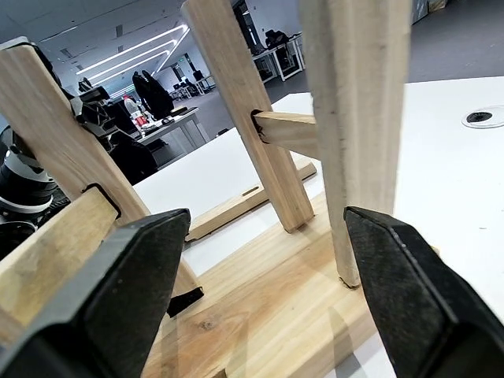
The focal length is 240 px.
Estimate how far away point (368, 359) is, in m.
0.145
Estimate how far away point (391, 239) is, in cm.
6.7
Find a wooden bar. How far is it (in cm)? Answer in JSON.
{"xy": [216, 31], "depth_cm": 17.4}
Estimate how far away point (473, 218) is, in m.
0.196
